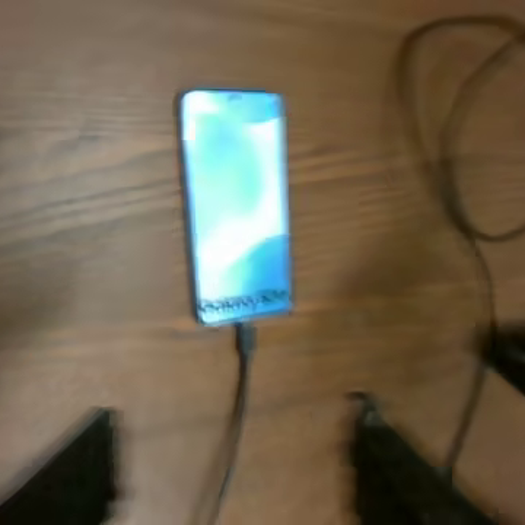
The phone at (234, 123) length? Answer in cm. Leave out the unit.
15.4
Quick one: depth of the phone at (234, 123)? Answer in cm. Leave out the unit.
31.3
